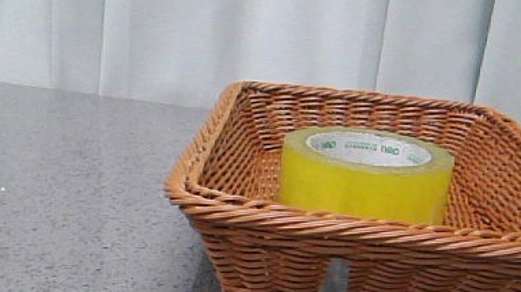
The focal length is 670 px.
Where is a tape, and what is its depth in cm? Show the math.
Location: (365, 173)
Opposite edges: (282, 161), (448, 184)
Size in the image = √((448 − 282)² + (184 − 161)²) = 168 px
Real size ≈ 10.3 cm
Depth = focal length × real size ÷ size in the image = 670 × 10.3 ÷ 168 = 41.1 cm
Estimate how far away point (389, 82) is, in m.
0.771
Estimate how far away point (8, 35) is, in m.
0.767
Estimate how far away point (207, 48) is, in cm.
76.8
